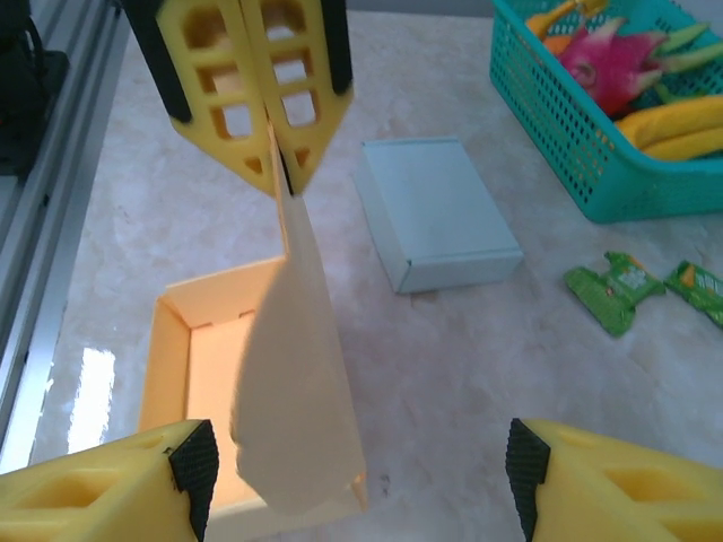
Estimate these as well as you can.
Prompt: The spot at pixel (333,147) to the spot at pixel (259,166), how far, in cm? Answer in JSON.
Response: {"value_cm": 35.8}

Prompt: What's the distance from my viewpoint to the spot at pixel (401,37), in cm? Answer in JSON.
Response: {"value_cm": 64.3}

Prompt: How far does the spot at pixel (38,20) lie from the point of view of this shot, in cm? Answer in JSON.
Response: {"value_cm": 54.5}

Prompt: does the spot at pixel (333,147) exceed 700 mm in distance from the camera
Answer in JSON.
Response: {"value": false}

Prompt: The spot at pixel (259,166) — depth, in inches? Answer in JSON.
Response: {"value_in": 5.3}

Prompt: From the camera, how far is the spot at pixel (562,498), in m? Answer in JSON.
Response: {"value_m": 0.071}

